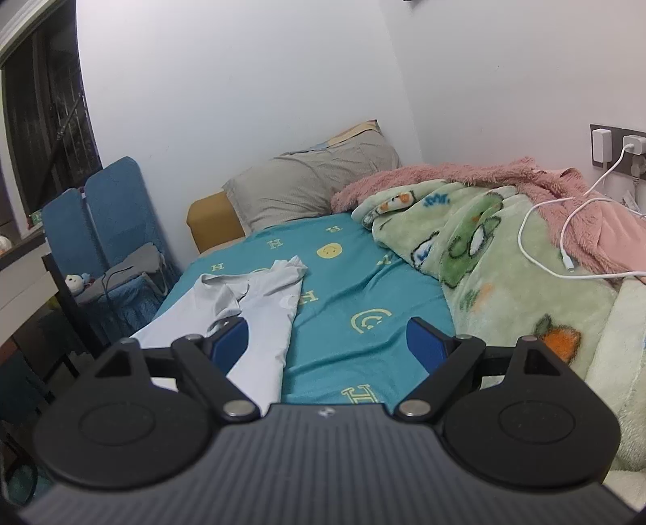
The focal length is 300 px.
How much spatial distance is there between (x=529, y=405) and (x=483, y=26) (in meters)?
0.899

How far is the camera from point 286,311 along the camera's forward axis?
21.05 inches

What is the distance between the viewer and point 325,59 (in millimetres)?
1146

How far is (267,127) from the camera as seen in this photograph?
121.9 cm

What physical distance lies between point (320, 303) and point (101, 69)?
5.204ft

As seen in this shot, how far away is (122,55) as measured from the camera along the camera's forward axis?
990mm

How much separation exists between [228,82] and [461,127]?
98.4 cm

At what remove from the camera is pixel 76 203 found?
45.68 inches

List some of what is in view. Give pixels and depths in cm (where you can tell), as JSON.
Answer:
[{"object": "pink fluffy blanket", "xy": [545, 185], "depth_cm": 38.9}, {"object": "blue chair", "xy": [113, 218], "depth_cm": 122.0}, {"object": "shirt", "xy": [263, 319], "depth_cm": 53.6}, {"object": "white charging cable", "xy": [565, 225]}, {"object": "grey pillow", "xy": [310, 185], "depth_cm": 109.9}, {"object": "green cartoon blanket", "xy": [485, 259], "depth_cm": 37.1}]

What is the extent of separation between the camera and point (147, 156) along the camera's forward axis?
1.200 metres

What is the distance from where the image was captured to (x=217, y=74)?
111.2cm

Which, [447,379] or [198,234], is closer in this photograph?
[447,379]

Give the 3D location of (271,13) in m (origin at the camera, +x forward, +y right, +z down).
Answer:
(1.038, -0.251, -1.063)

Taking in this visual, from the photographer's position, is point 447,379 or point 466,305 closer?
point 447,379

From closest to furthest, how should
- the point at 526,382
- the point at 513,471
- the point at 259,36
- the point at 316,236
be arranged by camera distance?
1. the point at 513,471
2. the point at 526,382
3. the point at 316,236
4. the point at 259,36

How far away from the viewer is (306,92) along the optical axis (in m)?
1.188

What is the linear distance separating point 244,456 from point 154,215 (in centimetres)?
152.5

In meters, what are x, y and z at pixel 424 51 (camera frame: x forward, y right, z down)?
(0.921, 0.370, -0.752)
